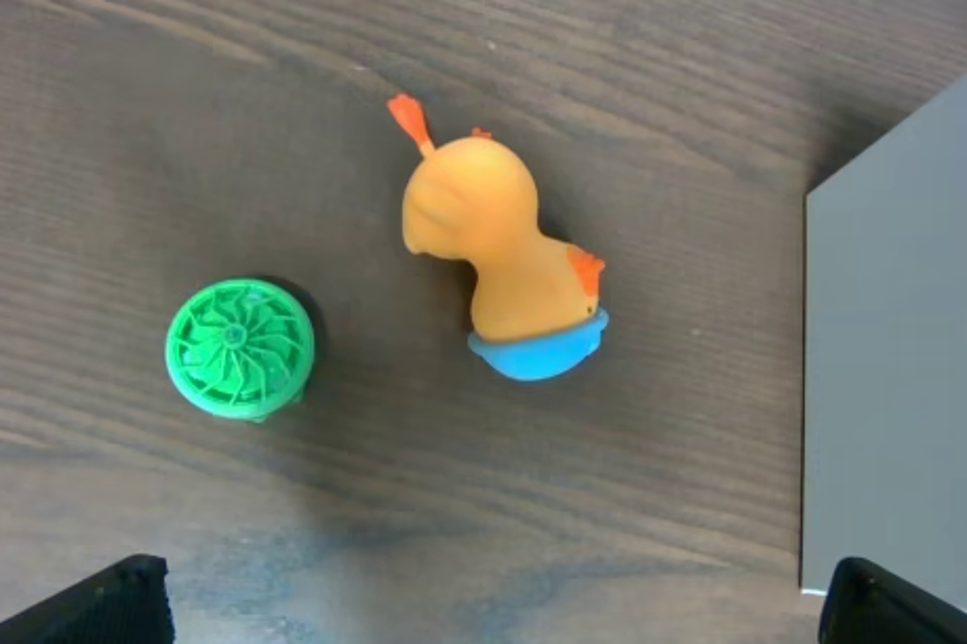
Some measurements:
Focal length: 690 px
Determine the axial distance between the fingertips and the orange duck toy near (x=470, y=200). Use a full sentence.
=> Only counting the approach direction, the orange duck toy near (x=470, y=200) is forward of the fingertip plane by 179 mm.
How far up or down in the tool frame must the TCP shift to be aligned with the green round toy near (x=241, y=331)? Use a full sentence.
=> The up/down offset of the green round toy near (x=241, y=331) from the tool axis, in the tool frame, is 29 mm down.
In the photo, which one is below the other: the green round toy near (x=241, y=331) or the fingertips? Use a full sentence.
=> The fingertips appear below the green round toy near (x=241, y=331) in the photo.
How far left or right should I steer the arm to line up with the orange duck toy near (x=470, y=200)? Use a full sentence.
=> Measured sideways from the fingers, the position of the orange duck toy near (x=470, y=200) is 6 mm to the left.
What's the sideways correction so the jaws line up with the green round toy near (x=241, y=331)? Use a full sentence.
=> Measured left/right from the fingertips, the green round toy near (x=241, y=331) sits 88 mm to the left.
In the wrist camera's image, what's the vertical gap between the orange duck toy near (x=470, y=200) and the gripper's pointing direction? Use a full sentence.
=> For the arm to point straight at the orange duck toy near (x=470, y=200), its up/down shift in the gripper's own frame is 11 mm up.
